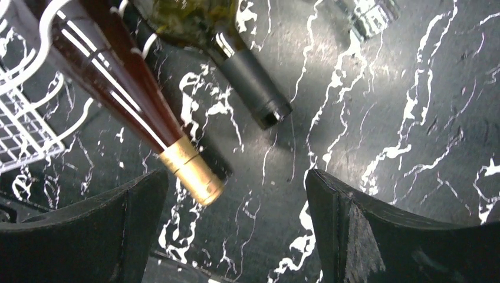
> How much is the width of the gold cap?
Approximately 2.7 cm.
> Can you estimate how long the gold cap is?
Approximately 6.1 cm.
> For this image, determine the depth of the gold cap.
Approximately 21.9 cm.
